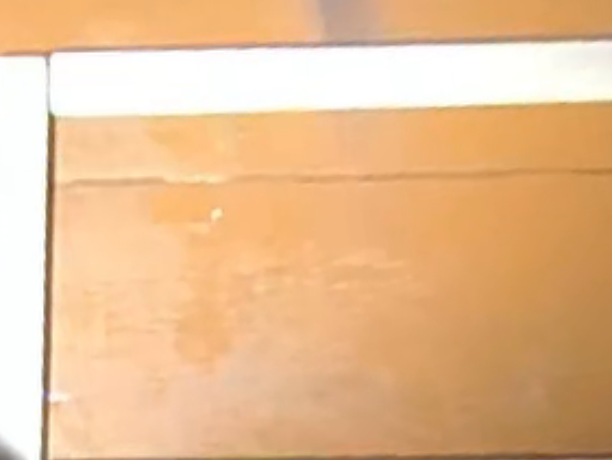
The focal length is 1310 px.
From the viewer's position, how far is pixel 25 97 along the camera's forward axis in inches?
22.67

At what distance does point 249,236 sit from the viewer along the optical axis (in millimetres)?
581

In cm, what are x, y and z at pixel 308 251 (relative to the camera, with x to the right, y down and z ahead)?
(0.1, 0.9, 58.1)

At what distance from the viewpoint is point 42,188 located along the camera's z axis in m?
0.58

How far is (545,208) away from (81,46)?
0.22m

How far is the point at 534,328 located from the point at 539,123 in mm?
91

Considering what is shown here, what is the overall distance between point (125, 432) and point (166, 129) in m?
0.13

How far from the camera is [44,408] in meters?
0.57

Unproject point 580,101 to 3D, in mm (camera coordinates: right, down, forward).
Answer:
(122, -58, 584)

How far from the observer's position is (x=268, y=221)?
1.906ft

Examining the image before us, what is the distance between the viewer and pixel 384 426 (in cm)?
57.0

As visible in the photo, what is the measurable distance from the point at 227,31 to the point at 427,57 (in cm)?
9.2

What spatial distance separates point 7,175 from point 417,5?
0.20m

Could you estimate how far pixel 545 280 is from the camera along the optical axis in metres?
0.58

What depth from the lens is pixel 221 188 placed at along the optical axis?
0.58m

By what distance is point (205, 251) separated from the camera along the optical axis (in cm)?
57.9

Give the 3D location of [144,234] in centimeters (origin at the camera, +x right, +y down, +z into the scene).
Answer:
(-7.1, 0.2, 57.9)
